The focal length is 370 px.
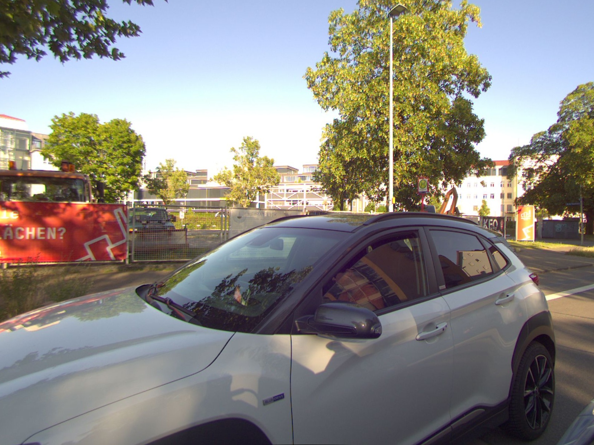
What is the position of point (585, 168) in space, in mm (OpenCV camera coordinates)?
(17360, -3107, 21675)

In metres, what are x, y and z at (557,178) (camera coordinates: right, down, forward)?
(26.20, -4.25, 36.27)

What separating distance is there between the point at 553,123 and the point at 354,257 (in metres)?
45.1

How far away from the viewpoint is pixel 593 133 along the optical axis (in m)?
19.7

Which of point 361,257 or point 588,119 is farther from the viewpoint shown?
point 588,119

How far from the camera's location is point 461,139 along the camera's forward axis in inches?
631

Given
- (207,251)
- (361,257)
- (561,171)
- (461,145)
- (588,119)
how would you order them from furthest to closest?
1. (561,171)
2. (588,119)
3. (461,145)
4. (361,257)
5. (207,251)

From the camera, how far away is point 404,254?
3.55 metres

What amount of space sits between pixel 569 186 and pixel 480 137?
25.4 meters

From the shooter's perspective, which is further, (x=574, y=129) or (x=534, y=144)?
(x=534, y=144)

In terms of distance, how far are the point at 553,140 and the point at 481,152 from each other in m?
26.3

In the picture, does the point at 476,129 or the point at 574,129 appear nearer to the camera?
the point at 476,129

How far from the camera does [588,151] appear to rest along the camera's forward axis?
21.6 m

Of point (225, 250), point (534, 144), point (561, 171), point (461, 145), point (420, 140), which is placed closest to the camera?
point (225, 250)

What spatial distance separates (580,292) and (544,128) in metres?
37.3

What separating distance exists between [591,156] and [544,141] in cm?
1896

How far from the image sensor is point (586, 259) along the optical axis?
1554 centimetres

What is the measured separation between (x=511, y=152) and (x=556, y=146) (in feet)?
15.0

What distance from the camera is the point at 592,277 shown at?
10.6m

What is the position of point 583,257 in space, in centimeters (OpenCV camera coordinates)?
(1288, 153, 1622)

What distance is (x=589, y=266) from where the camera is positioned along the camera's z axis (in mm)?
13764

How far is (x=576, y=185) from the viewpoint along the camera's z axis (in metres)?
32.5

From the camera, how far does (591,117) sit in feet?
66.0
